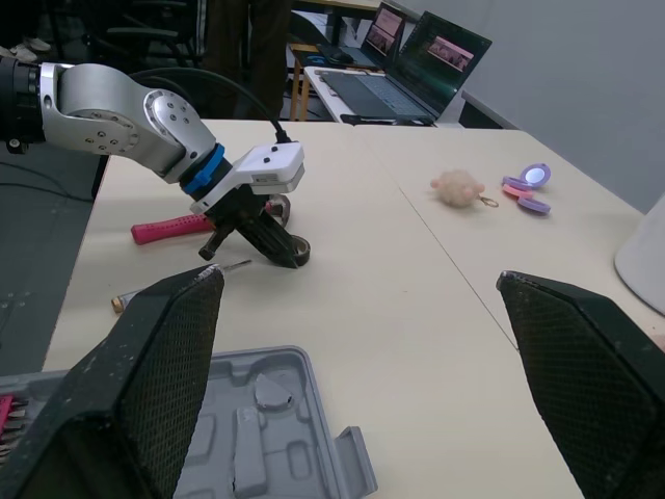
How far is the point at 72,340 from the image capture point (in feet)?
1.03

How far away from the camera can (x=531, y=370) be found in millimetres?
89

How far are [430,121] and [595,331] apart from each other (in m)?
1.13

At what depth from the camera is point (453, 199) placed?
57.1cm

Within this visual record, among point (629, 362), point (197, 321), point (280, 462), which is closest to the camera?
point (629, 362)

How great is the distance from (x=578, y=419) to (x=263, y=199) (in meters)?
0.34

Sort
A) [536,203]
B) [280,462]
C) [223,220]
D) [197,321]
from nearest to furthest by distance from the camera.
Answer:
1. [197,321]
2. [280,462]
3. [223,220]
4. [536,203]

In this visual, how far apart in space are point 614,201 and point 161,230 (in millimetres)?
695

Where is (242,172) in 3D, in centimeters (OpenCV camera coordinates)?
(-7.8, -6.7, 34.8)

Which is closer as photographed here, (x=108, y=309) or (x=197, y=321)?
(x=197, y=321)

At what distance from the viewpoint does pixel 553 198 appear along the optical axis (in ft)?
2.11

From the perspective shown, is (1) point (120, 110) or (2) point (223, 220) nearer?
(1) point (120, 110)

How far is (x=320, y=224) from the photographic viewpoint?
0.49 m

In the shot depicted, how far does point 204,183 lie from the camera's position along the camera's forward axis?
0.36 meters

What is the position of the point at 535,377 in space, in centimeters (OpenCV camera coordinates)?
(4.4, 2.8, 8.8)

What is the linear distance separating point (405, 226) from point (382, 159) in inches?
7.50

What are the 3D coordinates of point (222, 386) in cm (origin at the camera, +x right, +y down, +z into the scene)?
(-8.1, 10.0, 29.6)

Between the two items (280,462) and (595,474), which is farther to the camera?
(280,462)

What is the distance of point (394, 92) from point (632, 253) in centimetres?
92.6

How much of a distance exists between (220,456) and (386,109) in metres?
1.03

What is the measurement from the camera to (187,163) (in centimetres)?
35.3

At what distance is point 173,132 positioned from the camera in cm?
33.8

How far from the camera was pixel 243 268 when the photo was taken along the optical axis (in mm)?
406
